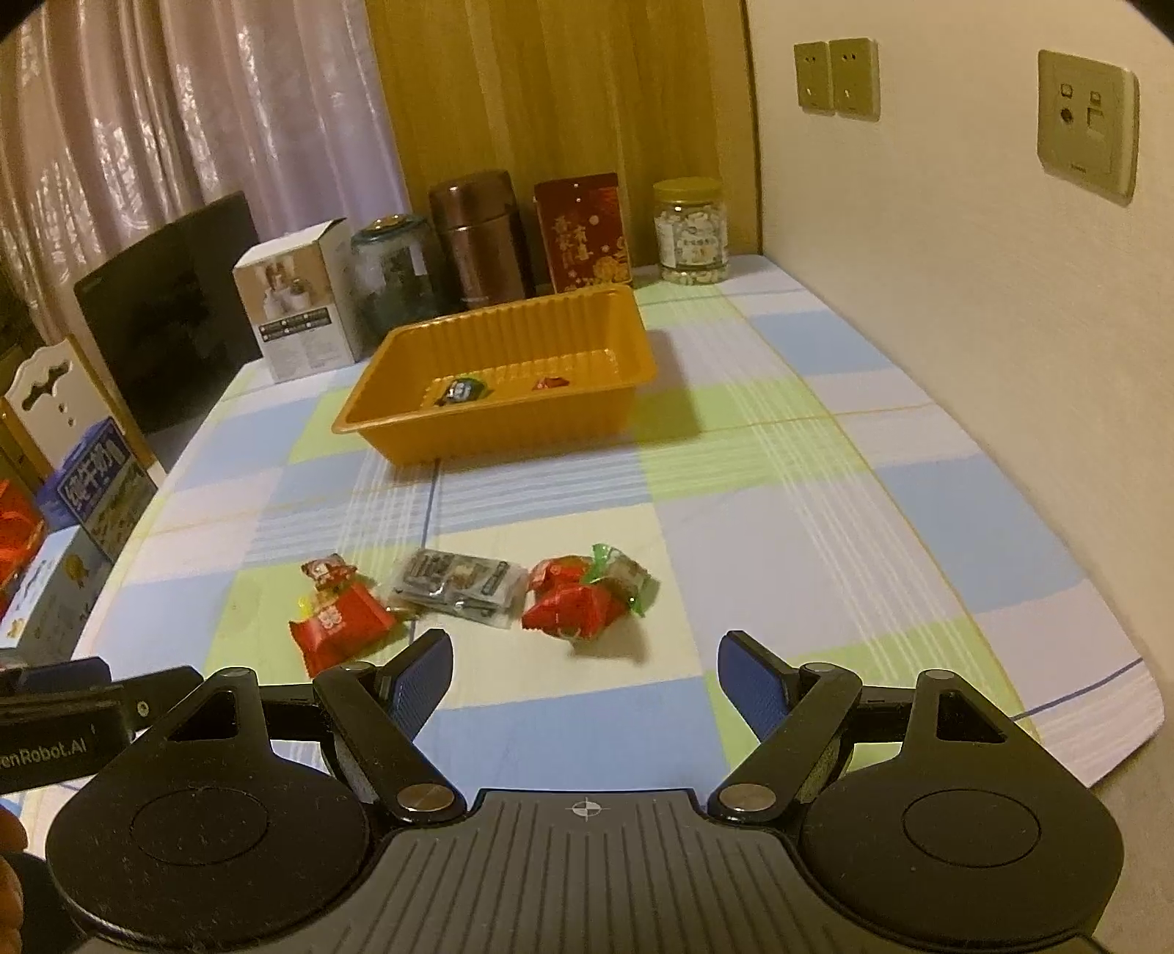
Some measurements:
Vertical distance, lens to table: 266 millimeters
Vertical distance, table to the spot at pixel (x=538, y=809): 205 millimeters
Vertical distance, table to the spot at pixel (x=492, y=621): 0 millimeters
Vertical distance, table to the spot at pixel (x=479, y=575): 18 millimeters
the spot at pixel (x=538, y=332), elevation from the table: 30 millimeters
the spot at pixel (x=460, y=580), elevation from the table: 22 millimeters
